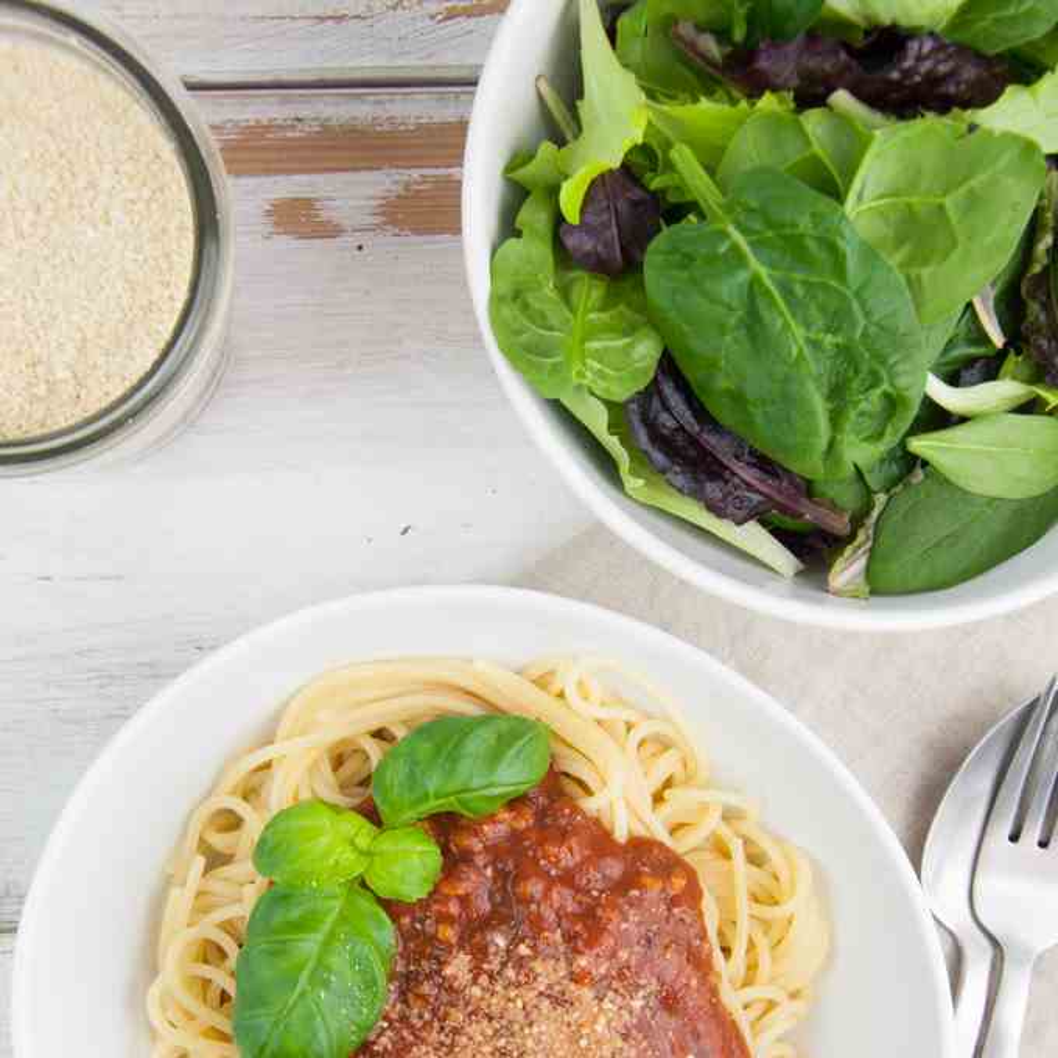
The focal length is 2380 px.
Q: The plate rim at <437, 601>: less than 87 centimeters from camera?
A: Yes
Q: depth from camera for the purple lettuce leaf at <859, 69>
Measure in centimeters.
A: Its depth is about 50.5 centimeters.
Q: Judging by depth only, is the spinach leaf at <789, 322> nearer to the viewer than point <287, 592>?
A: Yes
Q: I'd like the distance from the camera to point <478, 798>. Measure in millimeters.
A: Point <478, 798> sits about 561 millimeters away.
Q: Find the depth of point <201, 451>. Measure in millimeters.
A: It's about 638 millimeters away.
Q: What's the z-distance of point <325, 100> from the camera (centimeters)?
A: 63.2 centimeters.
